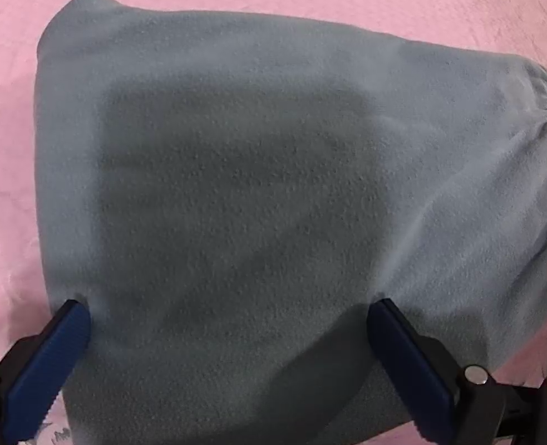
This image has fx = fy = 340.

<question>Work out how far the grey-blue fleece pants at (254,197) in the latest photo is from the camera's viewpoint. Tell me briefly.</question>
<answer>0.11 m.</answer>
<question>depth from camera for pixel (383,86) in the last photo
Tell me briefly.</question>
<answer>Somewhere near 0.12 m.</answer>
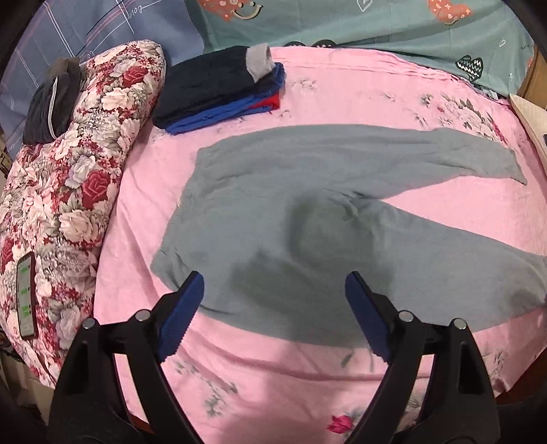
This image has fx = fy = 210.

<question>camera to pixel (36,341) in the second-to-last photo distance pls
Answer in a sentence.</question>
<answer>That's 0.07 m.</answer>
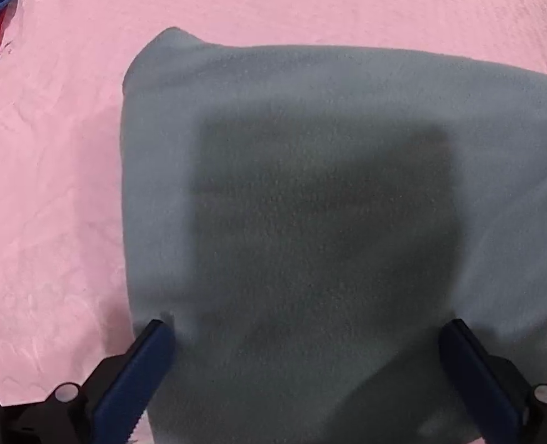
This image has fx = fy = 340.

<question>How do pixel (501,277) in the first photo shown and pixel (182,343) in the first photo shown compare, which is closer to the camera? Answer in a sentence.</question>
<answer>That would be pixel (182,343) in the first photo shown.</answer>
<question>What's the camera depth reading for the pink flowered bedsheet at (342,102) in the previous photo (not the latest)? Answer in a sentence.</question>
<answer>It's roughly 0.33 m from the lens.</answer>
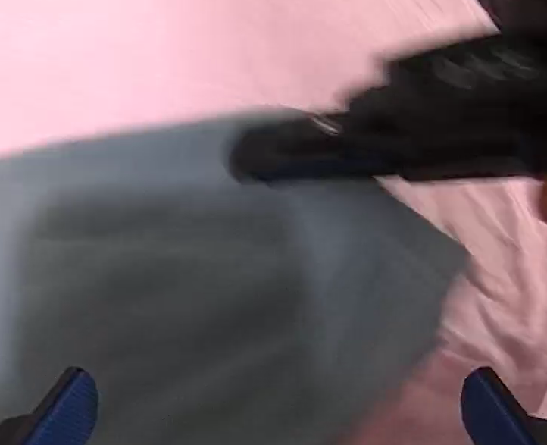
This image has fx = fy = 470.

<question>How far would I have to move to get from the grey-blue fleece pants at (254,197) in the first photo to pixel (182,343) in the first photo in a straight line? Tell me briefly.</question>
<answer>Best guess: 0.05 m.</answer>
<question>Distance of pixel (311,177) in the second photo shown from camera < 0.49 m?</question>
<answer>Yep</answer>
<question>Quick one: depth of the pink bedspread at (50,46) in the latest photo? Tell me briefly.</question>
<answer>0.24 m from the camera.</answer>
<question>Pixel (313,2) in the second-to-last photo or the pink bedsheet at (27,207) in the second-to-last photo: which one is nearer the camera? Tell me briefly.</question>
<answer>The pink bedsheet at (27,207) in the second-to-last photo.</answer>
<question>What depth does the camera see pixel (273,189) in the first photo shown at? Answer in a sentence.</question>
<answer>It's about 0.11 m away.</answer>
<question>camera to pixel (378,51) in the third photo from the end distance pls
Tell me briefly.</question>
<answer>0.36 m.</answer>
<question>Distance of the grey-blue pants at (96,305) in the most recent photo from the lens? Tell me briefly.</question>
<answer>Somewhere near 0.16 m.</answer>
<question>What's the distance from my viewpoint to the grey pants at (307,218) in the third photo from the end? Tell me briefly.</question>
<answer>Looks like 0.24 m.</answer>
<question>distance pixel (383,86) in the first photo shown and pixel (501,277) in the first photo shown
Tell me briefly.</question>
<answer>Somewhere around 0.09 m.</answer>
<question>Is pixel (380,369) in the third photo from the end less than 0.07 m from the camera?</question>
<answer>Nope</answer>
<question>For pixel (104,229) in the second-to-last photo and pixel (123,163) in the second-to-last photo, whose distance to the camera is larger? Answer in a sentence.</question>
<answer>Pixel (104,229) in the second-to-last photo is the more distant one.</answer>
